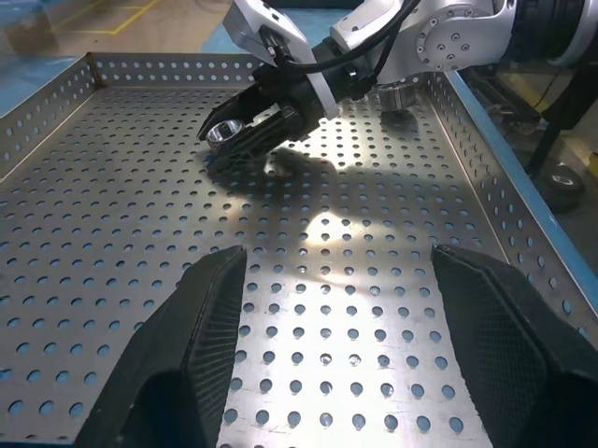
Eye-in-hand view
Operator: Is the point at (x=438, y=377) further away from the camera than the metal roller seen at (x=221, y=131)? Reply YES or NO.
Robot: NO
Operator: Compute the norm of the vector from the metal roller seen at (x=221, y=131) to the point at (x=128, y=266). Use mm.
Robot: 141 mm
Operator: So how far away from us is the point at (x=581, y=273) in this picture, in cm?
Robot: 20.5 cm
